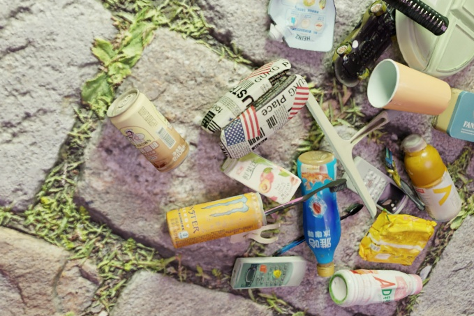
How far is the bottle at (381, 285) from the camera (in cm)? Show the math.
Edges: (328, 288), (422, 286)
Actual span ≈ 17.9 cm
Span in the image = √((422 - 328)² + (288 - 286)²) = 94 px
Focal length ≈ 640 px
Depth = focal length × actual span / span in the image = 640 × 17.9 / 94 = 121.9 cm
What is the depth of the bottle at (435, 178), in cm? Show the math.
Edges: (408, 135), (451, 220)
Actual span ≈ 17.3 cm
Span in the image = √((451 - 408)² + (220 - 135)²) = 95 px
Depth = focal length × actual span / span in the image = 640 × 17.3 / 95 = 116.5 cm
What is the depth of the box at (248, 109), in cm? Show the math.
Edges: (220, 147), (304, 78)
Actual span ≈ 16.2 cm
Span in the image = √((304 - 220)² + (147 - 78)²) = 109 px
Depth = focal length × actual span / span in the image = 640 × 16.2 / 109 = 95.1 cm
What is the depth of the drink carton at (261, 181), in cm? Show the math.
Edges: (226, 159), (293, 195)
Actual span ≈ 12.1 cm
Span in the image = √((293 - 226)² + (195 - 159)²) = 76 px
Depth = focal length × actual span / span in the image = 640 × 12.1 / 76 = 101.9 cm
